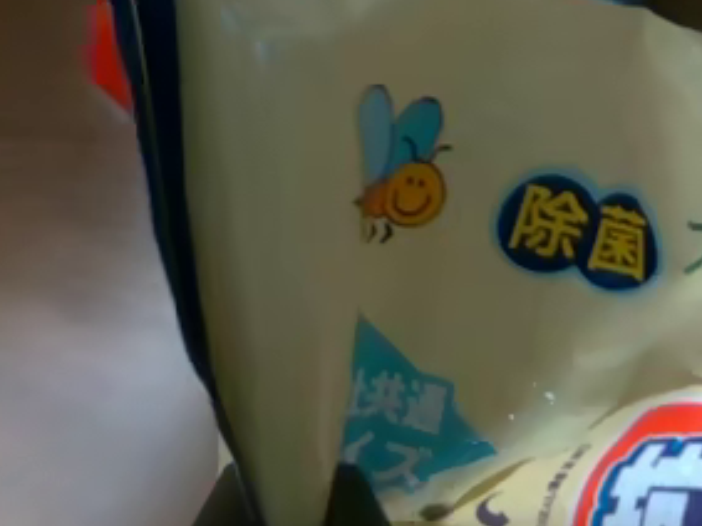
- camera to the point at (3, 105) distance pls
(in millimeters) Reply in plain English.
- The camera's distance to the point at (3, 105) comes out to 373 mm.
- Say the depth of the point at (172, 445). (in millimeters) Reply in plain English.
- The depth at the point at (172, 445) is 385 mm.
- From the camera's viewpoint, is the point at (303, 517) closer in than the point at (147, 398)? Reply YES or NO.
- YES.
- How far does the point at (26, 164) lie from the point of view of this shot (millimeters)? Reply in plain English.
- The distance from the camera to the point at (26, 164) is 379 mm.
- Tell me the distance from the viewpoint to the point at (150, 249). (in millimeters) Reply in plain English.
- The point at (150, 249) appears at a camera distance of 345 mm.
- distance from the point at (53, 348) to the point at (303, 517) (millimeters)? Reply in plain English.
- A string stretched from the point at (53, 348) to the point at (303, 517) would measure 369 mm.
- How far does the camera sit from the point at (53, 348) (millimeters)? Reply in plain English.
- The distance between the lens and the point at (53, 348) is 420 mm.
